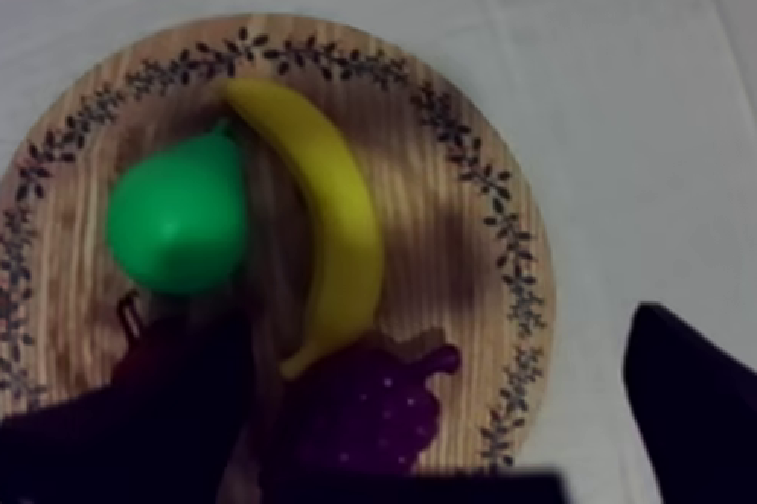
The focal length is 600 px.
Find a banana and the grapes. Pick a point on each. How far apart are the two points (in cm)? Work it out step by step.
Banana: at (328, 223), depth ~ 26.6 cm
Grapes: at (367, 410), depth ~ 24.9 cm
Gap in the image plane ~ 8.4 cm
Depth gap = 26.6 - 24.9 = 1.7 cm
Straight-line distance = sqrt(gap in the image plane**2 + depth gap**2) = sqrt(8.4**2 + 1.7**2) = 8.6 cm
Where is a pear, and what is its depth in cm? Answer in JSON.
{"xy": [178, 223], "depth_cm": 21.7}
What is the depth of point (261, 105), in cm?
26.9
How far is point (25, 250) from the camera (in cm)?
23.2
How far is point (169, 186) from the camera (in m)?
0.22
